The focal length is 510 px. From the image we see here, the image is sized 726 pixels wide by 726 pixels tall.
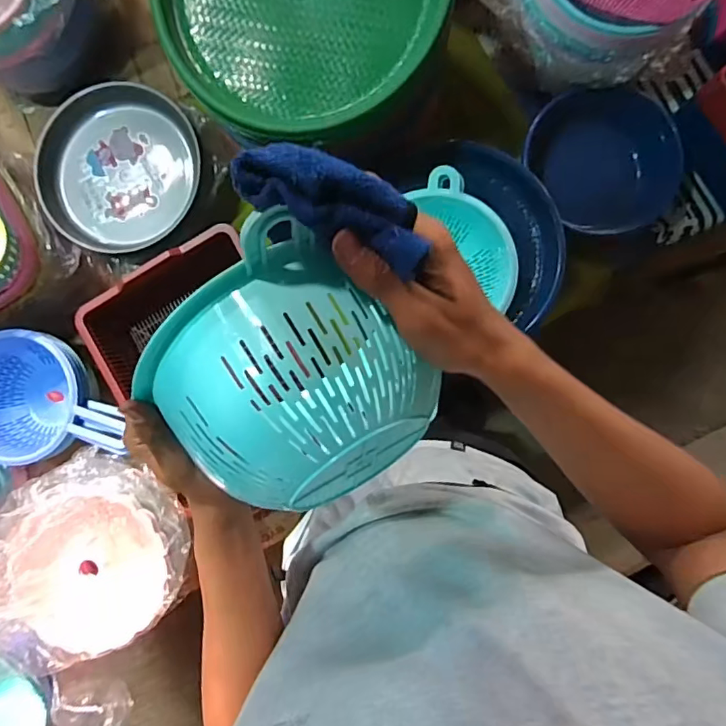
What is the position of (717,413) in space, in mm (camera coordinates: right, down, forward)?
(1078, 155, 1603)

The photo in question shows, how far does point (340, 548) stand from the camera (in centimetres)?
49.7

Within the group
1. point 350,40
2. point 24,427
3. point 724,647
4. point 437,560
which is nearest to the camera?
point 724,647

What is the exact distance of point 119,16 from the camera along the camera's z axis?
3.241 feet

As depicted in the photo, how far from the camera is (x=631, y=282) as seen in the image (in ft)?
5.051

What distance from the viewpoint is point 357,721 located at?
30.1cm

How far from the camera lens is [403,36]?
67.2 cm

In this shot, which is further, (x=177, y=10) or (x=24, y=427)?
(x=24, y=427)

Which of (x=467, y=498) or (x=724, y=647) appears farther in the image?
(x=467, y=498)

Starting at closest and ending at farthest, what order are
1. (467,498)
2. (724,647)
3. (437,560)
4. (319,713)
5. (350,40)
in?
(724,647) → (319,713) → (437,560) → (467,498) → (350,40)

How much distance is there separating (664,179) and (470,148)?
36.2 cm

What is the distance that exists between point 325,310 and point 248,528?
0.782 feet

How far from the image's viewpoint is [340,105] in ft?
2.244

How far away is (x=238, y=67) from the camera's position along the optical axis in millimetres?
698

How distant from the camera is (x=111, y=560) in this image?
0.774 metres

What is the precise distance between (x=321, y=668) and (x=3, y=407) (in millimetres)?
851

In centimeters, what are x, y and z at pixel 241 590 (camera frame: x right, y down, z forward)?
(-10.3, 19.2, 42.9)

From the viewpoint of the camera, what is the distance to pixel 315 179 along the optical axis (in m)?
0.244

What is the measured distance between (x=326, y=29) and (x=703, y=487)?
0.686 m

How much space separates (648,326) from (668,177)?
0.772 m

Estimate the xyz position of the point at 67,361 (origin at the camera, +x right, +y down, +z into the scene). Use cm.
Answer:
(-50.8, -0.2, 86.4)

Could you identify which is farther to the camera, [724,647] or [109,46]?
[109,46]

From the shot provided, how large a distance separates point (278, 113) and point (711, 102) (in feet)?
2.290
